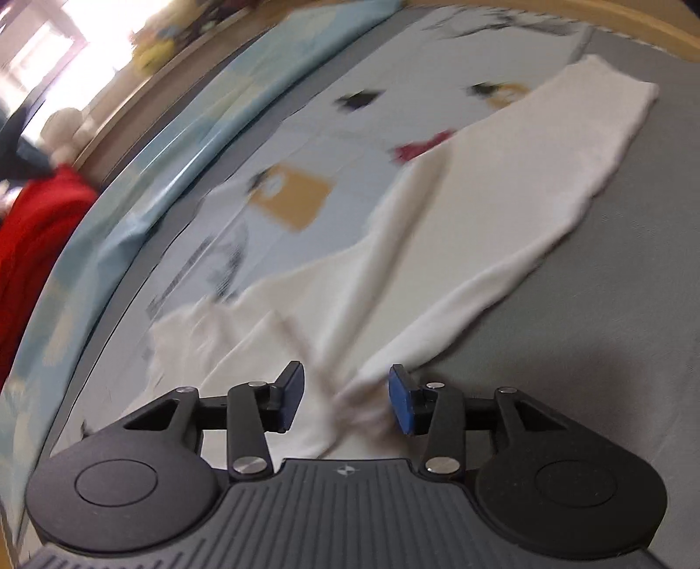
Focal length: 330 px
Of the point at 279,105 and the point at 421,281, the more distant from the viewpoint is the point at 279,105.
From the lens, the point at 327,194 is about 33.0 cm away.
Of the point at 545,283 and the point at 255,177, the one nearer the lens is the point at 545,283.
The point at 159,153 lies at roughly 56.0 cm from the camera.
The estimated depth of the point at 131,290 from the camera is 43.3 cm.
